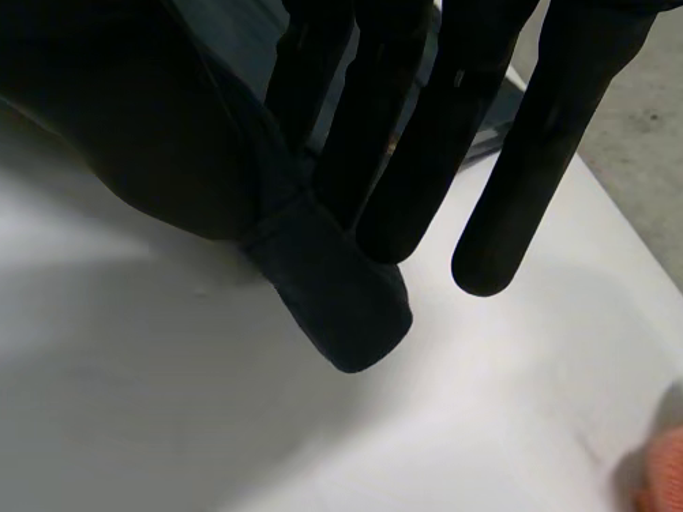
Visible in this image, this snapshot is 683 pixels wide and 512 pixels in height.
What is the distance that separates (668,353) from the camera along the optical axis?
0.411 metres

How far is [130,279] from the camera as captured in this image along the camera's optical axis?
0.146 metres

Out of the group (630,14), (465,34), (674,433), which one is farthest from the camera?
(674,433)

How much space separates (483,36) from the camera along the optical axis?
0.388 ft

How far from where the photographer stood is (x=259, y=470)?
0.139 metres

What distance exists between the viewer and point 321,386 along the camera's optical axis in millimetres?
169

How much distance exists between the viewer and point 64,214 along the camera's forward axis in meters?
0.145

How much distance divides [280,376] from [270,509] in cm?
3.9

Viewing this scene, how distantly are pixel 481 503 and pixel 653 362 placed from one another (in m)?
0.253

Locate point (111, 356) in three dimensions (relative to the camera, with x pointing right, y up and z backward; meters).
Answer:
(-0.057, -0.025, -0.130)

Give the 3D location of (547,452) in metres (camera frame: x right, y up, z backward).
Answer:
(0.087, -0.084, -0.227)

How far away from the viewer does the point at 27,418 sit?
0.361 feet

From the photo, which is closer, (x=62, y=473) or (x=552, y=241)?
(x=62, y=473)

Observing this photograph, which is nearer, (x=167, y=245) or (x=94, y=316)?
(x=94, y=316)

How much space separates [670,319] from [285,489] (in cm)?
44.9

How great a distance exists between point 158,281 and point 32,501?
66mm

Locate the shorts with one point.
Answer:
(330, 290)

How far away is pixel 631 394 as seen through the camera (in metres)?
0.318
